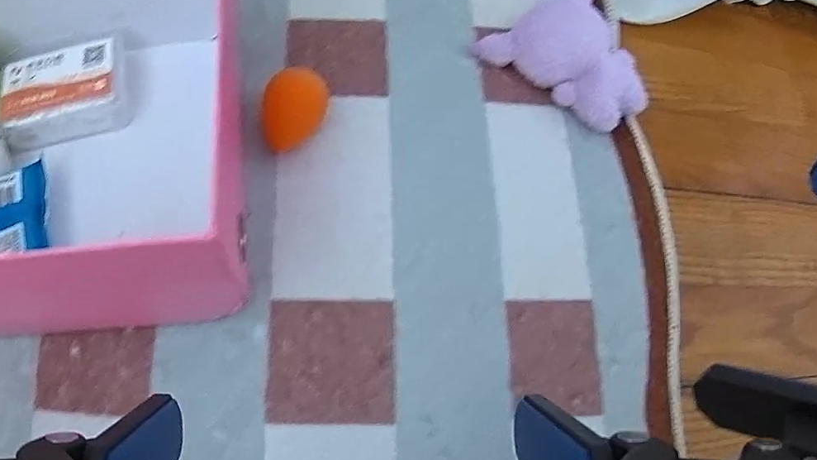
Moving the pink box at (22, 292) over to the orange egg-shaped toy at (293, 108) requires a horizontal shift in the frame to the right.
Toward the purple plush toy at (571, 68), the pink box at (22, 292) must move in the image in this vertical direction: up.
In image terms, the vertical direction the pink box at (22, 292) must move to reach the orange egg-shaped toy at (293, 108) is up.
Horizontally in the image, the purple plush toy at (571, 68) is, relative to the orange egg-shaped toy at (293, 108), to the right.
